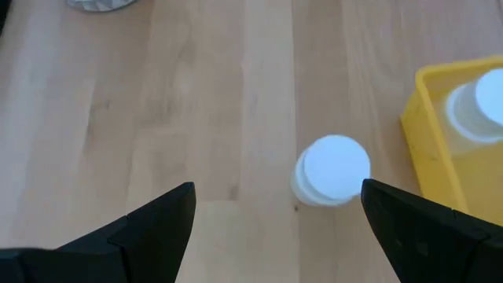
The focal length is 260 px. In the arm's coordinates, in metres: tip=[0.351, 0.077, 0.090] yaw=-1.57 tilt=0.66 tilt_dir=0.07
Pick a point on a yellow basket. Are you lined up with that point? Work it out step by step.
Yellow basket: pixel (457, 192)
Going straight down, the gripper lands at: (273, 204)
Offset right in the picture: about 0.101 m
Offset up in the picture: about 0.002 m
Picture right, in the arm's axes = (cos(yaw), sin(yaw)) = (cos(-1.57), sin(-1.57)) = (0.001, -1.000)
Picture up, in the arm's axes = (-sin(yaw), cos(yaw)) = (1.000, 0.001)
Move = offset right * picture right + offset up * picture up = 0.101 * (0.001, -1.000) + 0.002 * (1.000, 0.001) = (0.002, -0.101) m
New position = tip + move = (0.351, 0.077) + (0.002, -0.101) = (0.353, -0.024) m
Distance to move = sqrt(0.002^2 + (-0.101)^2) = 0.101 m
Lined up (within 0.02 m)? 0.101 >= 0.02, so no
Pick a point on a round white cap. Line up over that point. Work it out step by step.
Round white cap: pixel (338, 160)
Going straight down, the gripper lands at: (273, 204)
Offset right in the picture: about 0.033 m
Offset up in the picture: about 0.016 m
Picture right, in the arm's axes = (cos(yaw), sin(yaw)) = (cos(-1.57), sin(-1.57)) = (0.001, -1.000)
Picture up, in the arm's axes = (-sin(yaw), cos(yaw)) = (1.000, 0.001)
Move = offset right * picture right + offset up * picture up = 0.033 * (0.001, -1.000) + 0.016 * (1.000, 0.001) = (0.016, -0.033) m
New position = tip + move = (0.351, 0.077) + (0.016, -0.033) = (0.367, 0.044) m
Distance to move = sqrt(0.016^2 + (-0.033)^2) = 0.037 m
Already lined up (within 0.02 m)? 0.037 >= 0.02, so no
